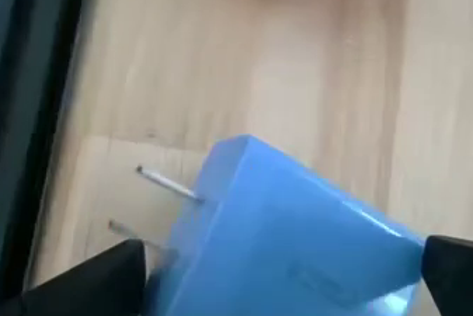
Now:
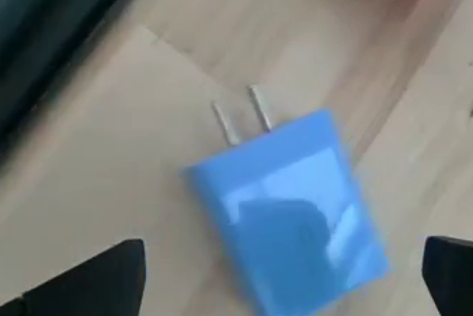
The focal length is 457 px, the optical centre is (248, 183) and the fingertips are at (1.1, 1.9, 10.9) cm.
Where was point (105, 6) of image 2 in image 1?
[43, 133]
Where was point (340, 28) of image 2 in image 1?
[300, 27]
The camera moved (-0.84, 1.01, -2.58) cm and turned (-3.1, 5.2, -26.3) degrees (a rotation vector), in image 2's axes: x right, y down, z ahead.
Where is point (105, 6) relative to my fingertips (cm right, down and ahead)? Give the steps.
In image 1: (43, 133)
Lens distortion: small
With the camera's turn undone = (43, 133) rotated by (3.1, -5.2, 26.3) degrees = (42, 5)
Disparity in x = 42 − 105 = -63 px
Pixels from centre = 42 − 248 = -206 px
Depth = (focal length × move right − pixels from centre × move ahead) / disparity = (457 × (-0.84) − (-206) × (-2.58)) / (-63) = (-383.88 − 531.48) / (-63) = -915.36 / (-63) = 14.5 cm
Right of the camera = (x − centre x) × depth / focal length = (105 − 248) × 14.5 / 457 = -4.5 cm
Down from the camera = (y − centre y) × depth / focal length = (6 − 183) × 14.5 / 457 = -5.6 cm
Offset = (right, down, depth) − fingertips = (-4.5, -5.6, 14.5) − (1.1, 1.9, 10.9) = (-5.6, -7.5, 3.6) cm
Between the fingers? no
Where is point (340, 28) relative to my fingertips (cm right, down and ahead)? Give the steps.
In image 1: (300, 27)
Lens distortion: small
With the camera's turn undone = (300, 27) rotated by (3.1, -5.2, 26.3) degrees = (330, 32)
Disparity in x = 330 − 340 = -10 px
Pixels from centre = 330 − 248 = 82 px
Depth = (focal length × move right − pixels from centre × move ahead) / disparity = (457 × (-0.84) − 82 × (-2.58)) / (-10) = (-383.88 − (-211.56)) / (-10) = -172.32 / (-10) = 17.2 cm
Right of the camera = (x − centre x) × depth / focal length = (340 − 248) × 17.2 / 457 = 3.5 cm
Down from the camera = (y − centre y) × depth / focal length = (28 − 183) × 17.2 / 457 = -5.8 cm
Offset = (right, down, depth) − fingertips = (3.5, -5.8, 17.2) − (1.1, 1.9, 10.9) = (2.4, -7.7, 6.3) cm
Between the fingers? no
